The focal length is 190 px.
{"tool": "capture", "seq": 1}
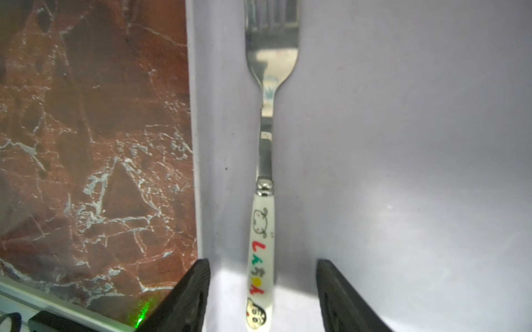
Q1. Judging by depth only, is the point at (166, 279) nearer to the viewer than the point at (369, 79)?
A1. Nope

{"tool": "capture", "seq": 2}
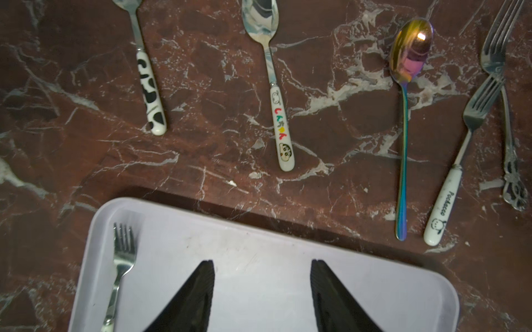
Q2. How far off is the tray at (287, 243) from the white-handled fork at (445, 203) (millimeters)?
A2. It's about 169 mm.

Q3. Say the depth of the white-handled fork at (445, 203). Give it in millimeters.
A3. Roughly 194 mm from the viewpoint.

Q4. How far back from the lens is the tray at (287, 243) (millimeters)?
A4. The tray at (287, 243) sits about 199 mm away.

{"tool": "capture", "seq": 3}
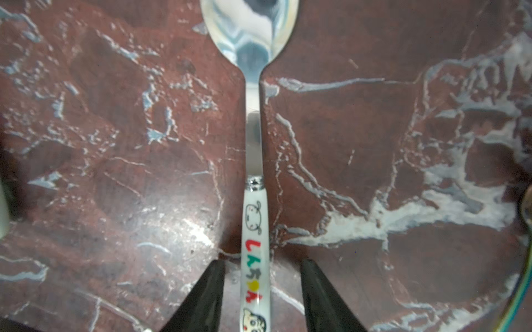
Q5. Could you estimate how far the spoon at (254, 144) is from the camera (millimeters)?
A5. Close to 85 mm.

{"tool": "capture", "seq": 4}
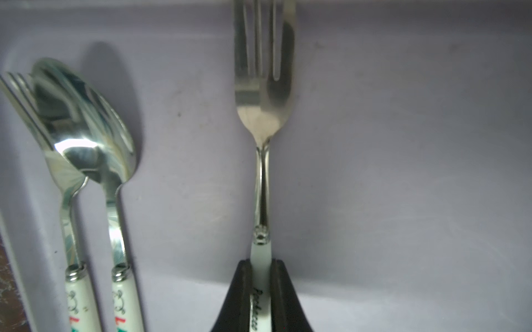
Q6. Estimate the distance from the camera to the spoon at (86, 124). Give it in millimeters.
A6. That's 76 mm.

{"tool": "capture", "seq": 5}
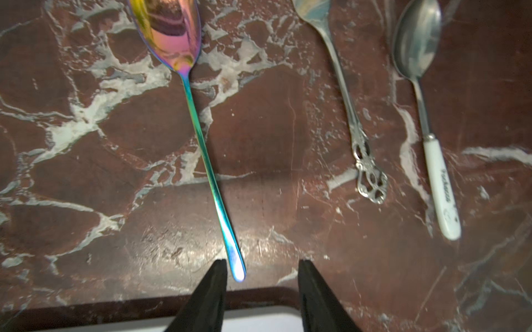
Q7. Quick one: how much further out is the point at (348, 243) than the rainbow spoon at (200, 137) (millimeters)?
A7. It's 27 mm farther away.

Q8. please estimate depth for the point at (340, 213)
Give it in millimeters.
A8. Roughly 158 mm.

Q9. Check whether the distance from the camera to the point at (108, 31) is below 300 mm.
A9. Yep

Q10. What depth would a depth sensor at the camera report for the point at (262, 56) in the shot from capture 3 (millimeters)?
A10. About 79 mm from the camera.

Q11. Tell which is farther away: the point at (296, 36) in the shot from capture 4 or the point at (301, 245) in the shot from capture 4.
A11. The point at (301, 245) in the shot from capture 4 sits farther back.

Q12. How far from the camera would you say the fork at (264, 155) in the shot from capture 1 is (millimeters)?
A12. 89 mm or so.

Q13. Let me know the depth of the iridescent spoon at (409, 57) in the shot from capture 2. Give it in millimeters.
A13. It's 187 mm away.

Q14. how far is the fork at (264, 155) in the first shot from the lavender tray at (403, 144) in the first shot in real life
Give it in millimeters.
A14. They're about 59 mm apart.

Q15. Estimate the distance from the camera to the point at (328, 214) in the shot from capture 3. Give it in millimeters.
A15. The camera is 93 mm from the point at (328, 214) in the shot from capture 3.

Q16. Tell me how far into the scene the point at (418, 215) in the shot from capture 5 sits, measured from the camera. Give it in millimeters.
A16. Approximately 166 mm.

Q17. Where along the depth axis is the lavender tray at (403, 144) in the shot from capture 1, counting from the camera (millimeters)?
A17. Around 77 mm.

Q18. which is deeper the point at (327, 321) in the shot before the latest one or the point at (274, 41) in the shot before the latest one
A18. Farther: the point at (327, 321) in the shot before the latest one

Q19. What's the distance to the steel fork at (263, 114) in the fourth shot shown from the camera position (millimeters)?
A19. 76 mm from the camera.

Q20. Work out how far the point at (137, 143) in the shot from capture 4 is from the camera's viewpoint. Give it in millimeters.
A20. About 90 mm from the camera.

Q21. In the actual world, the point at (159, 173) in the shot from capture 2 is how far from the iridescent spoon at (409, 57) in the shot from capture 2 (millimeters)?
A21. I get 281 mm.

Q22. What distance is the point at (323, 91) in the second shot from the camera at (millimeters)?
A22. That's 203 mm.

